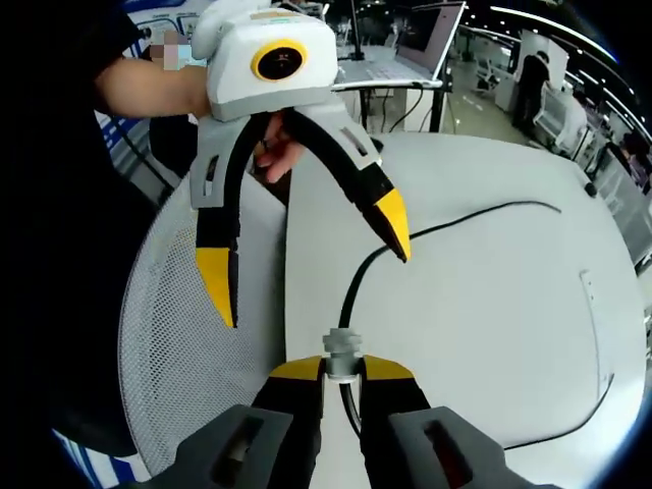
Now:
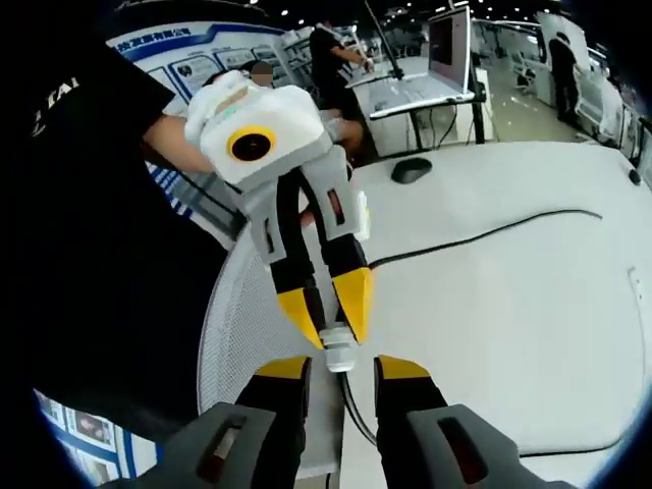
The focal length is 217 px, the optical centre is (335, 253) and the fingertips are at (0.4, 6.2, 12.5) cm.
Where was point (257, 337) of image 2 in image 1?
[183, 332]
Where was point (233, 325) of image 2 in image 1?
[154, 320]
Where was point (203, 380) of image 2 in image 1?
[125, 378]
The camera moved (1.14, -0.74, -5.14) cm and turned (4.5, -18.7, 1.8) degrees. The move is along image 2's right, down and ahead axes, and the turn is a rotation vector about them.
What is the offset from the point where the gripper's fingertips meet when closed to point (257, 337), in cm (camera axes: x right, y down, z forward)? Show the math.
Same point in image 1: (183, 332)
Lens distortion: too large to triangulate
Depth by eye ≈ 25.7 cm
Right of the camera ≈ -10.3 cm
Down from the camera ≈ 11.2 cm
From the fingertips = (right, down, depth) − fingertips = (-10.3, 11.2, 25.7) − (0.4, 6.2, 12.5) = (-10.7, 5.0, 13.2) cm
Would the fingertips close on that exact spot? no
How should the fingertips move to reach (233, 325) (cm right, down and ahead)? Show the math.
Same point in image 1: (154, 320)
Lens distortion: too large to triangulate
Depth by eye ≈ 24.3 cm
Right of the camera ≈ -12.9 cm
Down from the camera ≈ 9.2 cm
From the fingertips = (right, down, depth) − fingertips = (-12.9, 9.2, 24.3) − (0.4, 6.2, 12.5) = (-13.3, 3.0, 11.8) cm
Would the fingertips close on that exact spot? no
